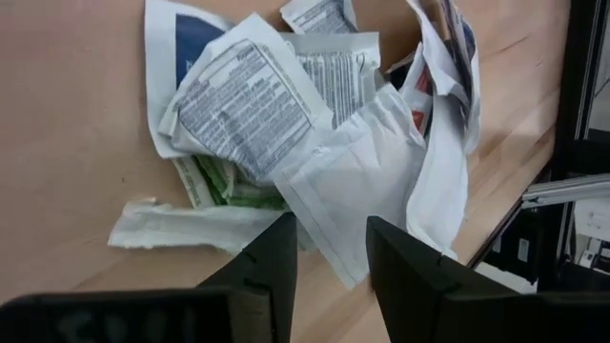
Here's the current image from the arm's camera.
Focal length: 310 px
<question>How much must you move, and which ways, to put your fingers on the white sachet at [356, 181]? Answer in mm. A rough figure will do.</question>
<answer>8 mm right; 13 mm up; 11 mm forward</answer>
